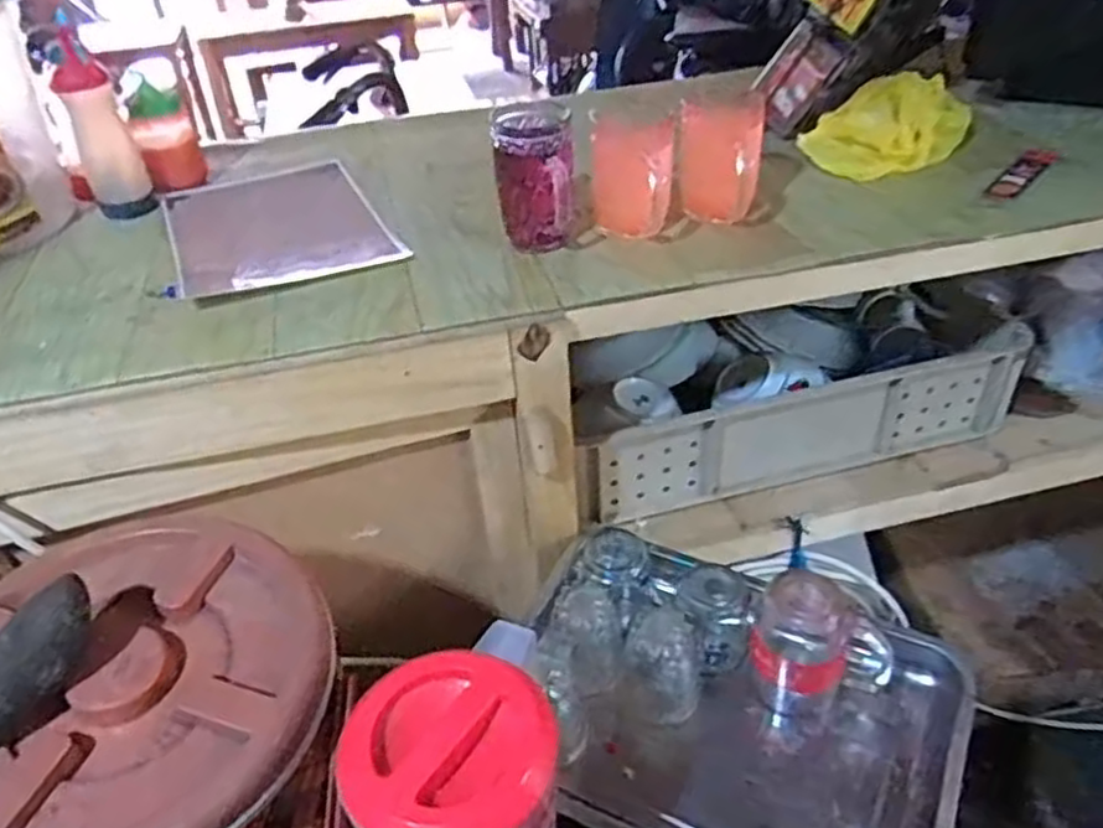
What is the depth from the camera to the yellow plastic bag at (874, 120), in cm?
90.5
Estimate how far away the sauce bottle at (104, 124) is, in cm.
87.3
